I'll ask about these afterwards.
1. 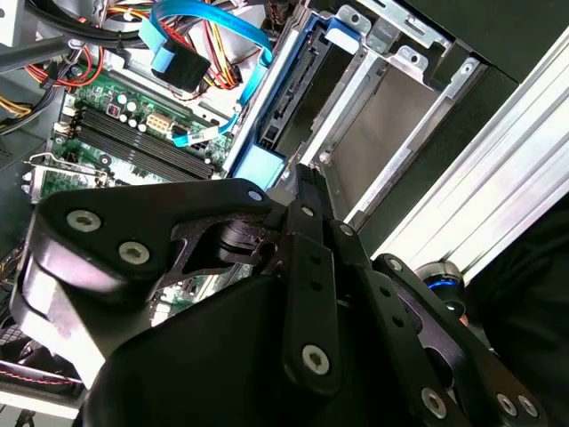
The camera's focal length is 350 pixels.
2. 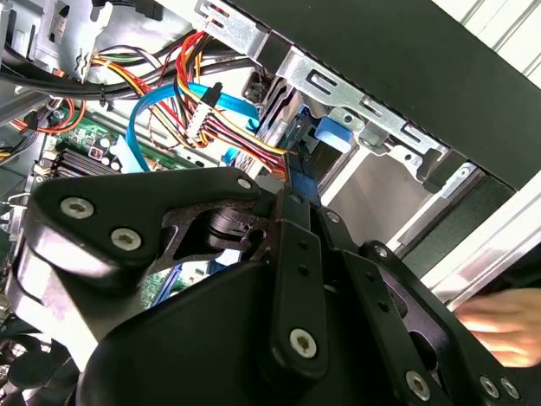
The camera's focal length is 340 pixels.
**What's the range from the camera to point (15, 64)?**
About 18.6 cm from the camera.

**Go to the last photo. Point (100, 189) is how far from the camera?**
It's 7.9 cm away.

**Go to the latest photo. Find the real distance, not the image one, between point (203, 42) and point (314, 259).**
roughly 13.2 cm

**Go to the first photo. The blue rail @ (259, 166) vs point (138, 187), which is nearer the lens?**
Closer: point (138, 187)

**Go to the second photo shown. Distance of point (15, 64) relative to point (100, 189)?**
They're about 16.4 cm apart.

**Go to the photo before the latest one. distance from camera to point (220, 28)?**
The depth is 30.2 cm.

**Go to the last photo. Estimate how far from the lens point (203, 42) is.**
17.0 cm or so.

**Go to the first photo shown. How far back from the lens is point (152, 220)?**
Point (152, 220) sits about 8.2 cm away.

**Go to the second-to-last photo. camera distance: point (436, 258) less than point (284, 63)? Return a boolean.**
False

